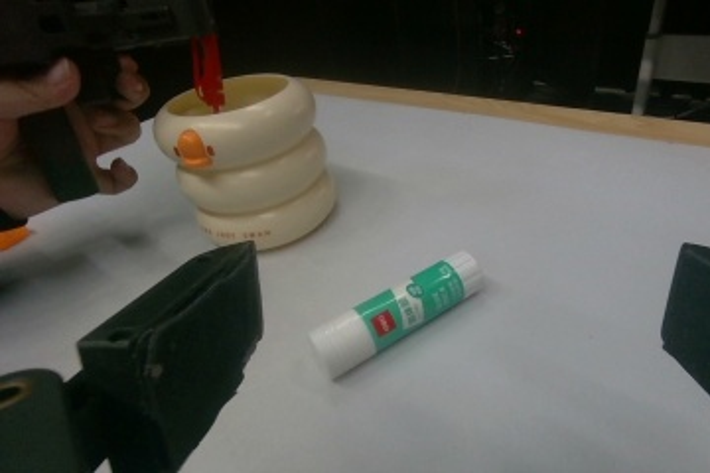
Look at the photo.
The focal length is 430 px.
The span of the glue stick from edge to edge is 24mm.
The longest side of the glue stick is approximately 94mm.
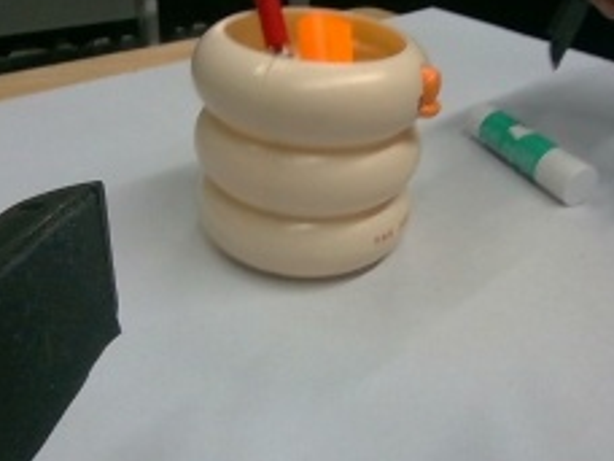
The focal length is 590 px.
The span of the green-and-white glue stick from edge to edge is 26mm.
